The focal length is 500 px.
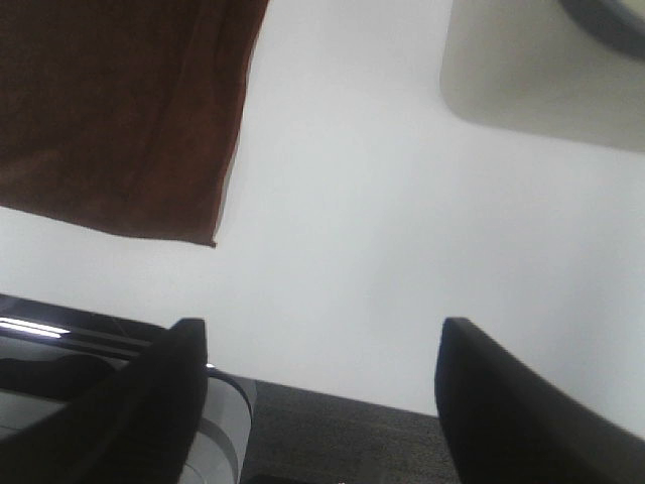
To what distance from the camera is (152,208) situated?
37.2cm

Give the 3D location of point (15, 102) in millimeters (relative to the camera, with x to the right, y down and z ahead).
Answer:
(-224, -89, 372)

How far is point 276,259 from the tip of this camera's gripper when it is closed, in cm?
26.2

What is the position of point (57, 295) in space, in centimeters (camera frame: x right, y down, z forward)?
(-19.4, 5.2, 37.3)

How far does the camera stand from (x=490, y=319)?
1.268 ft

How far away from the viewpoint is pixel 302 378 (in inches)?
14.94

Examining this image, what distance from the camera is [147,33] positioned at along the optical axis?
1.230 ft

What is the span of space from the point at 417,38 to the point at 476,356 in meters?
0.338

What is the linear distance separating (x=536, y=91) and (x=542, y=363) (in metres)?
0.220

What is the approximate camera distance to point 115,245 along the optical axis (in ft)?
1.228

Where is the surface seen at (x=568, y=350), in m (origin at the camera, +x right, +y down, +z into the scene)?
(0.188, 0.096, 0.389)

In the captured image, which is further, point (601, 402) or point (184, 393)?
point (601, 402)

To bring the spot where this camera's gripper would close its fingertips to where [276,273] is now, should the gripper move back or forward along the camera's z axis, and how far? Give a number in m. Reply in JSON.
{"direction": "forward", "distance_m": 0.259}

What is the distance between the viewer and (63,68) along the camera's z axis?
0.373m

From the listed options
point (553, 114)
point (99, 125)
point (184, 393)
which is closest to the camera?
point (184, 393)

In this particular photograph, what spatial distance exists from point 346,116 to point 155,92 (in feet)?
0.467

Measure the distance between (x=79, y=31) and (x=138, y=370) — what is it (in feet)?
1.178

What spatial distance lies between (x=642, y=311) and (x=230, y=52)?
37.1 centimetres

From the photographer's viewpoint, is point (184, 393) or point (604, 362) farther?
point (604, 362)

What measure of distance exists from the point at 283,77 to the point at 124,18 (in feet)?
0.404

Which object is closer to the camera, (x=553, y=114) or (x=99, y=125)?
(x=553, y=114)

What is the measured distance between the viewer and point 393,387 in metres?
0.382

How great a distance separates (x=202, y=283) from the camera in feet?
1.237

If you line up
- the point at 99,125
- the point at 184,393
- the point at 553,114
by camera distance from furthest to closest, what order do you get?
the point at 99,125 > the point at 553,114 > the point at 184,393

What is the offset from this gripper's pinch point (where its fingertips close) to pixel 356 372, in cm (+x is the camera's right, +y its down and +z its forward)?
(2.5, 8.0, 26.1)

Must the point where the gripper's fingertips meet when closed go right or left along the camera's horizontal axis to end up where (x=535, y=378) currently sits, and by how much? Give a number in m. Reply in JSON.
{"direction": "right", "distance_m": 0.038}

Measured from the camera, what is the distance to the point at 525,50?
240mm
